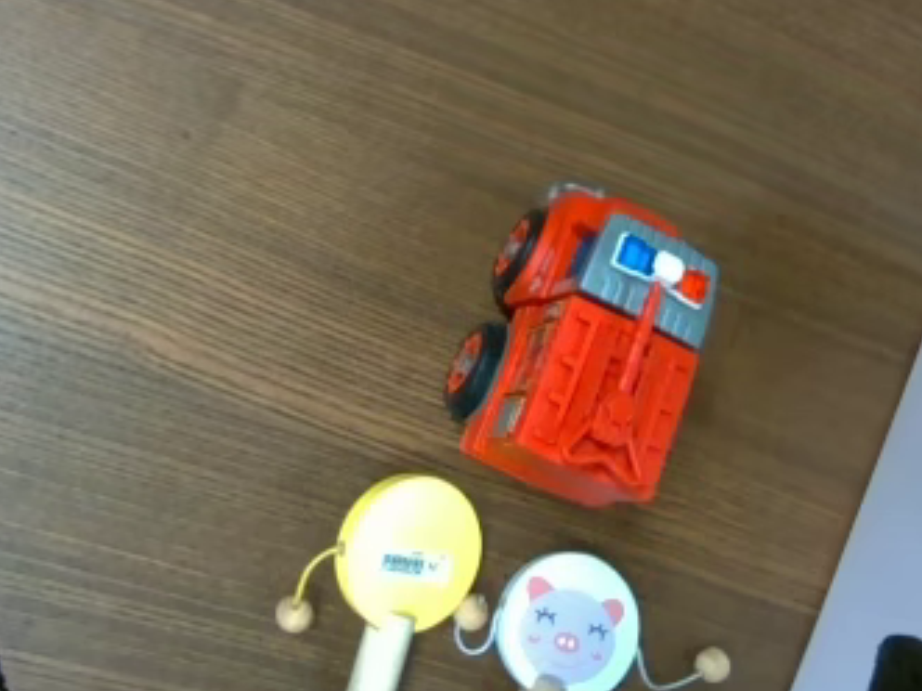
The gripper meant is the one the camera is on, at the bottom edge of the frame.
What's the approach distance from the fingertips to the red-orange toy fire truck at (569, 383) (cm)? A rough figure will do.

15 cm

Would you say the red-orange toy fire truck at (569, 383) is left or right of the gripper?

right

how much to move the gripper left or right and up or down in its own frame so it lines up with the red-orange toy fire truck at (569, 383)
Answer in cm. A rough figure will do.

right by 4 cm / down by 4 cm

